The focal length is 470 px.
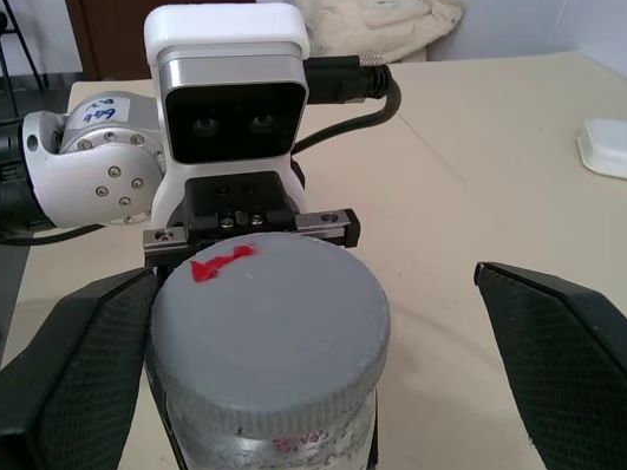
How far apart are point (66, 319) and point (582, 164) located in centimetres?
57.4

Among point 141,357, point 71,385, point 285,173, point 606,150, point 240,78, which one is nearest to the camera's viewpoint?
point 71,385

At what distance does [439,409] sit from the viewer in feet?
0.914

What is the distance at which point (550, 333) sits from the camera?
0.080 meters

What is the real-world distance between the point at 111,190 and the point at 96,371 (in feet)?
0.529

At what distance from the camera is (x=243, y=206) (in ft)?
0.507

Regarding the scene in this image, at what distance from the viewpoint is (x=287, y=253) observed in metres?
0.102

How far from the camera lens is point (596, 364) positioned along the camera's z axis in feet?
0.226

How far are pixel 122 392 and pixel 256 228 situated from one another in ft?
0.256

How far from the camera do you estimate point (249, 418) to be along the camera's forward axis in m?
0.074

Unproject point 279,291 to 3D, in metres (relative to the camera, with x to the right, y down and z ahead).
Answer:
(-0.007, 0.011, 0.093)

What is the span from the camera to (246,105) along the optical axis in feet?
0.443

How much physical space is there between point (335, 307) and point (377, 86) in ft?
0.320

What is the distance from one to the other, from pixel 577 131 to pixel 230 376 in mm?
629

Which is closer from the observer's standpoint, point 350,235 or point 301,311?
point 301,311

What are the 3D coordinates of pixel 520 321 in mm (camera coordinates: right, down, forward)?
(38, 16, 89)

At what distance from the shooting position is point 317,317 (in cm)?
8.8

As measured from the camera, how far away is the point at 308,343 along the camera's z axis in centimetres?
8.4

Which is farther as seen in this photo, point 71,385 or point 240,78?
point 240,78

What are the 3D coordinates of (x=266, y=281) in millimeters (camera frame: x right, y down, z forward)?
(-10, 9, 95)

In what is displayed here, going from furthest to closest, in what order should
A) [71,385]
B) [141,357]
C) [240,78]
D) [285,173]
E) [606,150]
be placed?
[606,150] > [285,173] > [240,78] > [141,357] > [71,385]

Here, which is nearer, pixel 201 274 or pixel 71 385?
pixel 71 385
